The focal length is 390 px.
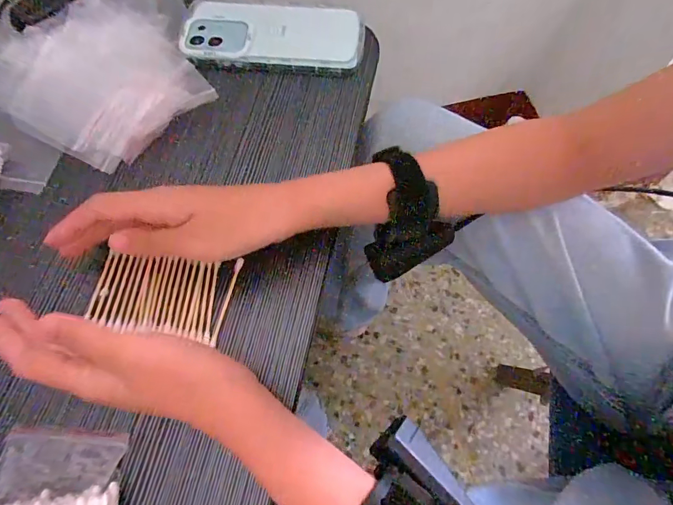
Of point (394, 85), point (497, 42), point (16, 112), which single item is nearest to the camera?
point (16, 112)

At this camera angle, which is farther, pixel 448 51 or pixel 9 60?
pixel 448 51

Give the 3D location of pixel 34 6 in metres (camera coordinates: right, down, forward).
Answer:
(-0.275, -0.224, 0.354)

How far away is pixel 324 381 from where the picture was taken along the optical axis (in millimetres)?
723

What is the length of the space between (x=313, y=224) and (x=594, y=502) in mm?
294

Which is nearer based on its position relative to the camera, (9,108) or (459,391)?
(9,108)

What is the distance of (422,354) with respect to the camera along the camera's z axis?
0.74 m

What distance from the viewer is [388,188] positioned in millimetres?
265

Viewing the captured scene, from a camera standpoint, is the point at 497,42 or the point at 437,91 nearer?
the point at 497,42

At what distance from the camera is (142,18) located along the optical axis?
35.2 centimetres

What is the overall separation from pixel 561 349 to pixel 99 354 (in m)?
0.36

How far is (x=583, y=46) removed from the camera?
0.66 m

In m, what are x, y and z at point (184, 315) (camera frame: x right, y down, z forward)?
(-0.106, 0.044, 0.274)

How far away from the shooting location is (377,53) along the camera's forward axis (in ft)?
1.21

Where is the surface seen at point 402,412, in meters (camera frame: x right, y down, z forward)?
(0.118, 0.285, 0.703)

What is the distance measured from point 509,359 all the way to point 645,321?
430mm

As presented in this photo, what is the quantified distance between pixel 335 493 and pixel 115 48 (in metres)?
0.38

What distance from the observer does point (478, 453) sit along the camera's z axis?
0.68 metres

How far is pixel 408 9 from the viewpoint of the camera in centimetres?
58.3

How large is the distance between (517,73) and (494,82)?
0.04 m

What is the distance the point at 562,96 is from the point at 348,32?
1.933 ft

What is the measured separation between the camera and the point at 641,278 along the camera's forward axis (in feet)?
1.09

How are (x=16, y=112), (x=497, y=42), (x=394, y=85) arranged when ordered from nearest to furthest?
1. (x=16, y=112)
2. (x=497, y=42)
3. (x=394, y=85)
